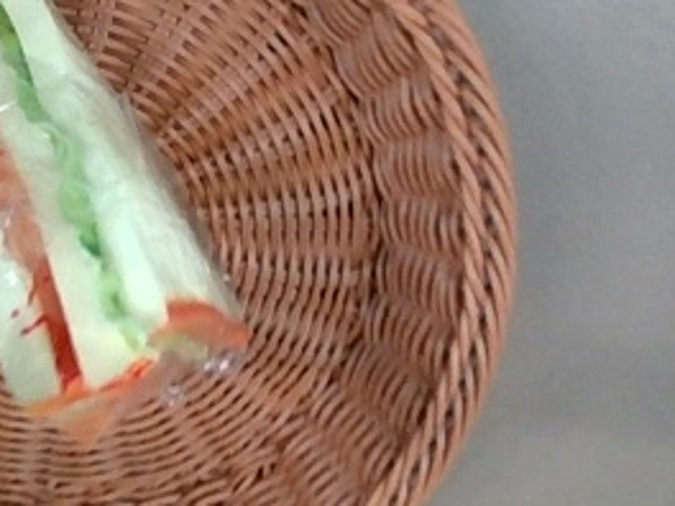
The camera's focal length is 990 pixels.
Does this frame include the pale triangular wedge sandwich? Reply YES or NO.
YES
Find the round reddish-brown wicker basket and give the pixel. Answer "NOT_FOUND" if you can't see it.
(402, 126)
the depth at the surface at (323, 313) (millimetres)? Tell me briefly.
Somewhere near 355 millimetres.
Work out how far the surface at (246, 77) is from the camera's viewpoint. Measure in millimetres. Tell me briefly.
327 millimetres, roughly.
